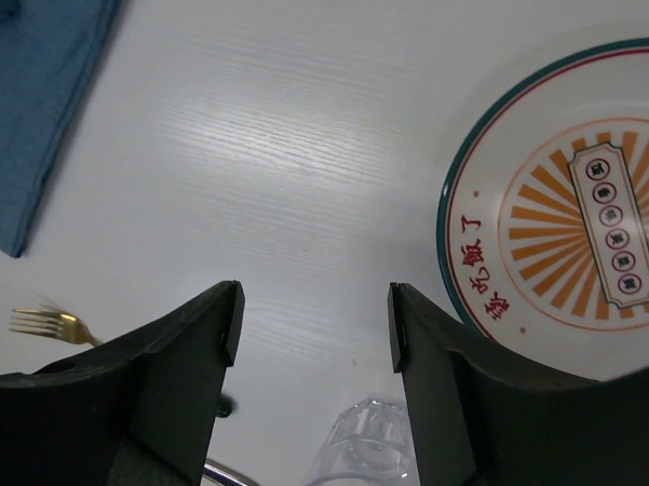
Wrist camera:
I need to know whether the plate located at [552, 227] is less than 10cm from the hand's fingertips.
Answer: no
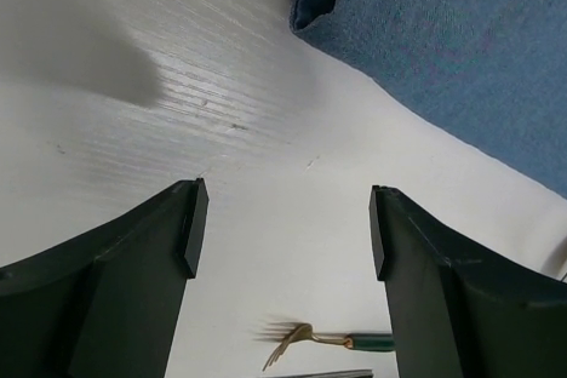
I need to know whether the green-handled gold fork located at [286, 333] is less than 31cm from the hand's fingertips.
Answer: yes
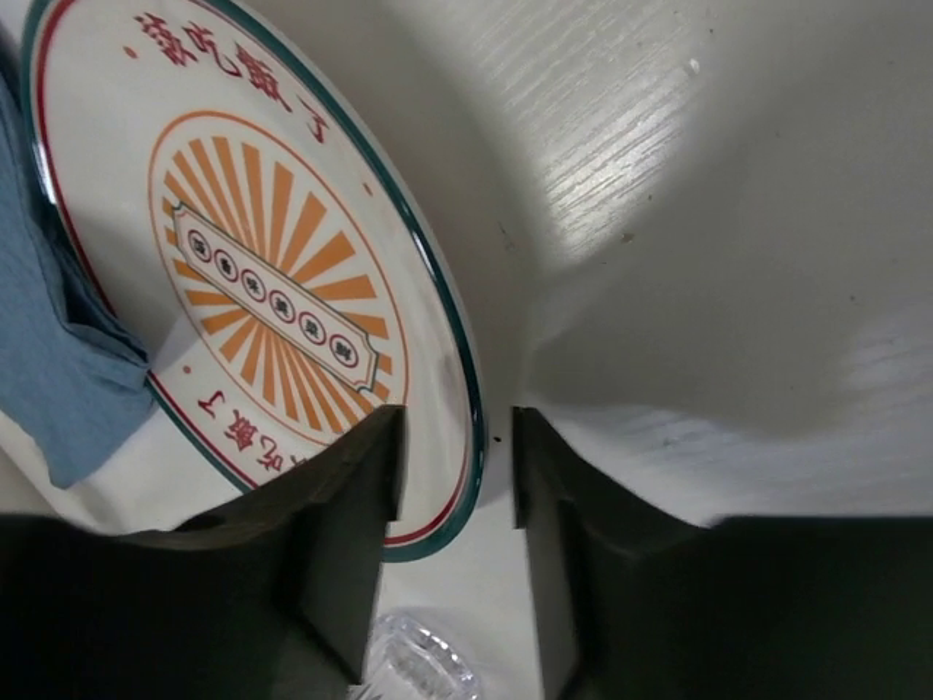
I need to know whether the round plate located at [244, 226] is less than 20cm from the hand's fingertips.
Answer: yes
